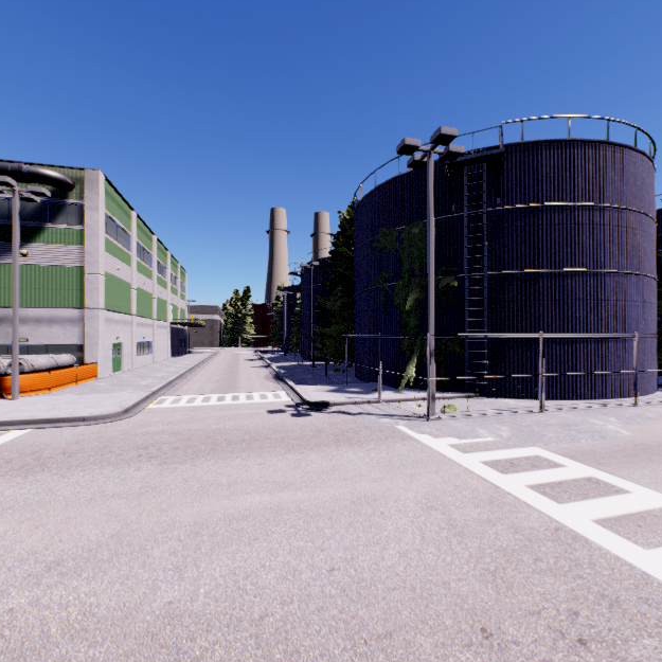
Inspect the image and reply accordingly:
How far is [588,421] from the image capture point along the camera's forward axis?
39.5 ft

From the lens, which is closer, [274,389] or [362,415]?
[362,415]

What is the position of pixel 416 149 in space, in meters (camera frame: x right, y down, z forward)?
(3.13, -6.61, 12.42)

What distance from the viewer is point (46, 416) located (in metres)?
12.2

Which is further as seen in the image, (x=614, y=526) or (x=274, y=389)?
(x=274, y=389)

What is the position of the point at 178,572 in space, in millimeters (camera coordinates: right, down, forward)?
(-2051, 3246, 4528)

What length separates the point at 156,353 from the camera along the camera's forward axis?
4045cm

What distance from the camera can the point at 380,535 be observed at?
537cm

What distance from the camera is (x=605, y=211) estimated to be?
636 inches

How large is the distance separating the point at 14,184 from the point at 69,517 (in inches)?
649

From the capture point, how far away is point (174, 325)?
52.5 metres

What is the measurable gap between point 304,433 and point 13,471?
7.29 meters

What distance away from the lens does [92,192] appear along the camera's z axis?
79.8ft

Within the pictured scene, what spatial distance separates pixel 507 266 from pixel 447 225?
3625mm

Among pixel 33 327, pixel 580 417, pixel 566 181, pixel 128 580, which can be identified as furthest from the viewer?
pixel 33 327

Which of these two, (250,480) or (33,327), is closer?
(250,480)

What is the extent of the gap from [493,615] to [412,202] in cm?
1833

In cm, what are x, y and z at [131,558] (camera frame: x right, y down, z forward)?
(-284, 325, 481)

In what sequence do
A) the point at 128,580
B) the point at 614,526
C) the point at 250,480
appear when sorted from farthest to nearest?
the point at 250,480 > the point at 614,526 > the point at 128,580

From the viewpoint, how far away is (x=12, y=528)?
5590 millimetres

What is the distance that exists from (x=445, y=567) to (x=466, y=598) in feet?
1.86

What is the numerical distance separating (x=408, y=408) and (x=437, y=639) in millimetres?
10901

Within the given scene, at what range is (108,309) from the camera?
25.8 metres
